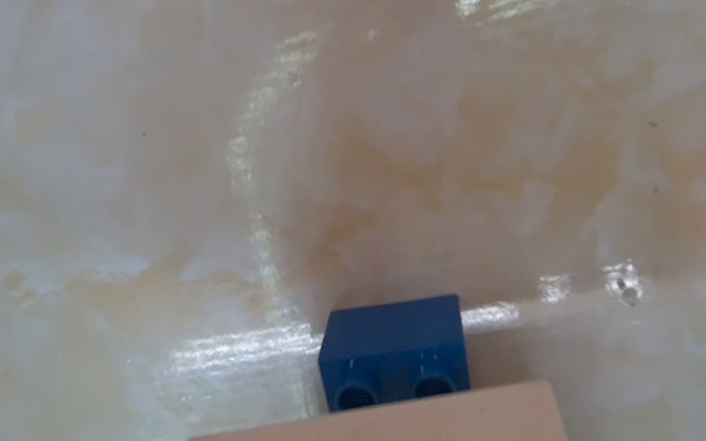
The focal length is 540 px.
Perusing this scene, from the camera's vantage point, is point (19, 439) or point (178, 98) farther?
point (19, 439)

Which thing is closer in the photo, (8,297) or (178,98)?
(178,98)

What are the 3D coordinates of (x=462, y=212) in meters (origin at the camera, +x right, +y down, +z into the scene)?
(0.025, -0.002, 0.122)

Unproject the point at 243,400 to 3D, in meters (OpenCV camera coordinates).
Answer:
(-0.029, 0.045, 0.144)

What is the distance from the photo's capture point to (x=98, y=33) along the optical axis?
11.8cm

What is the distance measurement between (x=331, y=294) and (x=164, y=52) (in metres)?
0.064

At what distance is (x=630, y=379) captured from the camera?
0.132 meters

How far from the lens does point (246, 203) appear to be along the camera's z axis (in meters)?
0.127

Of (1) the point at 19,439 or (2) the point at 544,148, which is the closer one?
(2) the point at 544,148

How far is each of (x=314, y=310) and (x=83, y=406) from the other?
72 mm

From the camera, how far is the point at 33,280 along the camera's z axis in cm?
13.8

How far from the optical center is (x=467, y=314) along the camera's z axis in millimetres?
130

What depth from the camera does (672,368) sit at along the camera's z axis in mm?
130

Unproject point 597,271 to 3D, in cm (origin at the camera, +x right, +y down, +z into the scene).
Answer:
(5.7, 1.1, 12.4)

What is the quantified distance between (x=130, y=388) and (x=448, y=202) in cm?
9.7

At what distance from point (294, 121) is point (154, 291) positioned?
0.181 ft

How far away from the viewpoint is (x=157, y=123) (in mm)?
123

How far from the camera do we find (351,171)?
0.122 metres

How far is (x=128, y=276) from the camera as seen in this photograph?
0.445 feet
